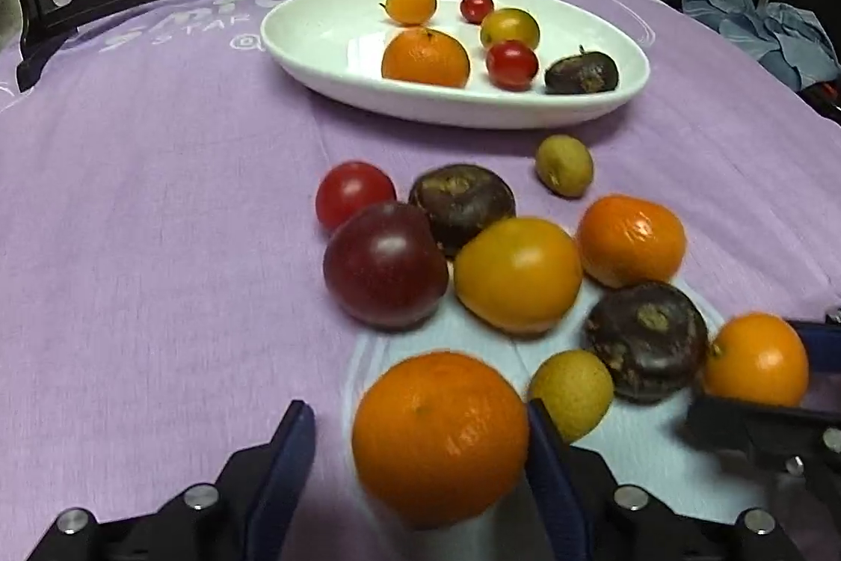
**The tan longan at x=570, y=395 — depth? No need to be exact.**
119mm

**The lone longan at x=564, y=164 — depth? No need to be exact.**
190mm

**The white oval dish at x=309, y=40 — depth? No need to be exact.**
275mm

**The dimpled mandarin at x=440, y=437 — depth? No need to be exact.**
96mm

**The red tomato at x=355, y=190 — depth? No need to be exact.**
159mm

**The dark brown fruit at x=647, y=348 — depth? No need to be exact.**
127mm

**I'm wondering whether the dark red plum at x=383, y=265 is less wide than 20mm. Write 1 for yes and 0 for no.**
0

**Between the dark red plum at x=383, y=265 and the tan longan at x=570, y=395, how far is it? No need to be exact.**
64mm

